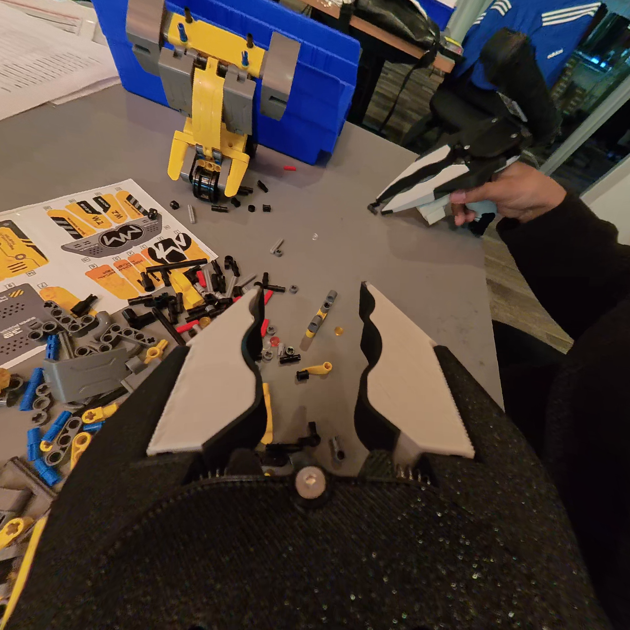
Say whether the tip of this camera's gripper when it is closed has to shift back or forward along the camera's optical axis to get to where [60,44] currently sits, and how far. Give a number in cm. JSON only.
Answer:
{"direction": "forward", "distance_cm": 19.9}

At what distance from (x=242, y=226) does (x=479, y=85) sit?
2194 mm

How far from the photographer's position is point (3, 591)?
0.355ft

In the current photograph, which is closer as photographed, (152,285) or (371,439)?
(371,439)

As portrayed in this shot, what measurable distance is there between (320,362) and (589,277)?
1.151 ft

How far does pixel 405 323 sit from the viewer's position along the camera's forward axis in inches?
4.10

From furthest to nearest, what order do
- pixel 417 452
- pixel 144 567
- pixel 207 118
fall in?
pixel 207 118 > pixel 417 452 > pixel 144 567

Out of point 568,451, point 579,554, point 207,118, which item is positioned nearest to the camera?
point 579,554

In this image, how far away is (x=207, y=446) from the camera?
0.062 m

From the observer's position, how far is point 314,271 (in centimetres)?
26.6

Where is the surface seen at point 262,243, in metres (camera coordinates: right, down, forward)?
(-0.052, -0.072, 0.267)

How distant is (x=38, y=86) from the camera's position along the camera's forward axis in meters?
0.296

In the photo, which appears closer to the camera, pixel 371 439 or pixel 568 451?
pixel 371 439

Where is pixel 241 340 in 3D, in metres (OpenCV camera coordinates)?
(-0.026, 0.009, 0.094)

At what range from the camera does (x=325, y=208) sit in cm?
32.8

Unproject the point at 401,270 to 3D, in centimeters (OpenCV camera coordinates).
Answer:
(9.9, -5.1, 30.4)

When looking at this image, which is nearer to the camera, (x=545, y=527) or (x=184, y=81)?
(x=545, y=527)

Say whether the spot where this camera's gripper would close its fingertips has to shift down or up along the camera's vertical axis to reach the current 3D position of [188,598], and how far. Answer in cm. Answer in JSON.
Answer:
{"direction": "down", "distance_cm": 5.6}

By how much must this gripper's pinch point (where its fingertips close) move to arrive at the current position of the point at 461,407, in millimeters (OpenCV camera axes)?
(40, 39, -81)

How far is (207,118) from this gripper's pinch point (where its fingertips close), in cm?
19.6

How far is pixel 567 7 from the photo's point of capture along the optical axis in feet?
4.545

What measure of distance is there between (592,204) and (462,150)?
2952mm

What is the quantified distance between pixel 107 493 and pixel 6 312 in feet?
0.655

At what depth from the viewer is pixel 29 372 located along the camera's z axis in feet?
0.516

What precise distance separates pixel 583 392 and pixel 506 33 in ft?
1.033

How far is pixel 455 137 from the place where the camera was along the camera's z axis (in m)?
0.330

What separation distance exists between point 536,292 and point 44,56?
71.1 centimetres
